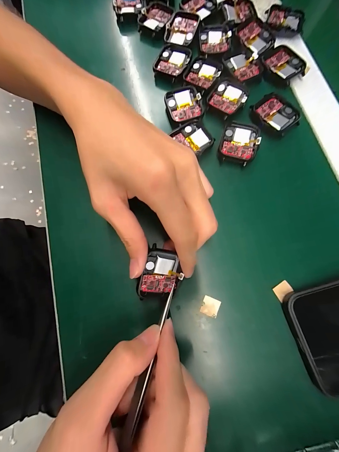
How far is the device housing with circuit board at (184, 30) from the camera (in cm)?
21.5
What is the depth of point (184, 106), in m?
0.193
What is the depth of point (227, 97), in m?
0.192
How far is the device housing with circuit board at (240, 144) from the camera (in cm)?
18.4
